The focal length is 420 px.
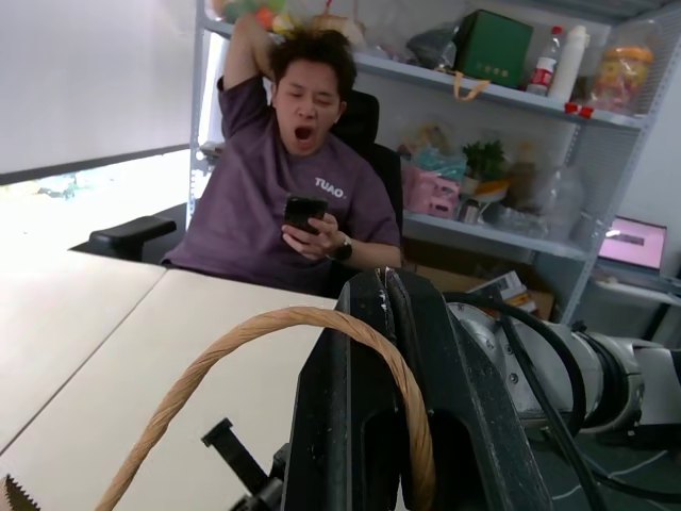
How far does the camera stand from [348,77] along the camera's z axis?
928 millimetres

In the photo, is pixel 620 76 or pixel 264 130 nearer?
pixel 264 130

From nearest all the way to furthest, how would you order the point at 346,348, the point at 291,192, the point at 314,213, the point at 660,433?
1. the point at 346,348
2. the point at 660,433
3. the point at 314,213
4. the point at 291,192

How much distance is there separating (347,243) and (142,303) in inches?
19.29

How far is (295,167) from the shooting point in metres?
0.998

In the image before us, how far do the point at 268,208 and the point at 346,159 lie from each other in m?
0.243

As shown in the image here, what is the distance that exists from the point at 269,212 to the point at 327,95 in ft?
0.944

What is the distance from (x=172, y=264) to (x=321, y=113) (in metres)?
0.483

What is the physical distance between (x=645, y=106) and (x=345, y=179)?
109.2 cm

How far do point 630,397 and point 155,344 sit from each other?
44.2cm

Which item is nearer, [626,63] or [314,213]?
[314,213]

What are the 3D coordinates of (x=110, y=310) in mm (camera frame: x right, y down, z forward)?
(-282, 67, 507)

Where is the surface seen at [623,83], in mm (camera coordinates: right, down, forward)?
(951, -580, 1399)

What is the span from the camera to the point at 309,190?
1007mm

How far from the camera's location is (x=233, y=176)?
3.168ft

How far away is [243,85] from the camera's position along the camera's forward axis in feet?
3.148

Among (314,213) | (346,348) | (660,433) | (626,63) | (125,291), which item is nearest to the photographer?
(346,348)

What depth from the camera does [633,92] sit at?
1.399 meters

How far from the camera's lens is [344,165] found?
104.6cm

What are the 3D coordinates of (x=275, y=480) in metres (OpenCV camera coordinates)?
(-0.031, 0.104, 0.192)

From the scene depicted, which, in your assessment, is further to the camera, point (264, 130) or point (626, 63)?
point (626, 63)

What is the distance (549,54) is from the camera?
142.8cm

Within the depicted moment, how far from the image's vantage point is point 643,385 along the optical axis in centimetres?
26.3
